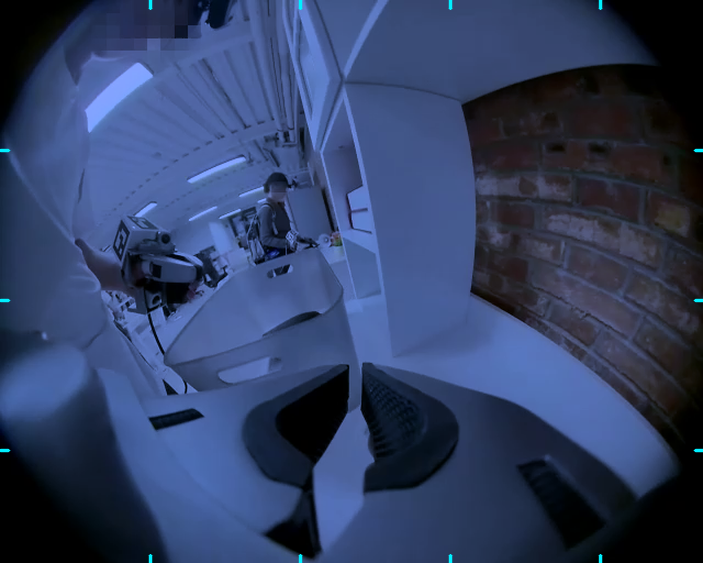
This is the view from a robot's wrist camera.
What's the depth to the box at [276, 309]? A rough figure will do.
19 in
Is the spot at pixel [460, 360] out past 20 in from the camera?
no
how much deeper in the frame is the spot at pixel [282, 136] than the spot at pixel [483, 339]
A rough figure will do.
68 in
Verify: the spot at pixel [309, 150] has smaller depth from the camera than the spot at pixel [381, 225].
no
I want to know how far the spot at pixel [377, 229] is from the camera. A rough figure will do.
9 in
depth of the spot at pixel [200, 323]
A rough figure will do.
9 in
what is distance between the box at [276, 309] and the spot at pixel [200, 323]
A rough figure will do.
10 in
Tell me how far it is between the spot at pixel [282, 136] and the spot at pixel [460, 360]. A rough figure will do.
133 in
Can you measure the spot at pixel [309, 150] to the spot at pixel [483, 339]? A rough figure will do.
132 in
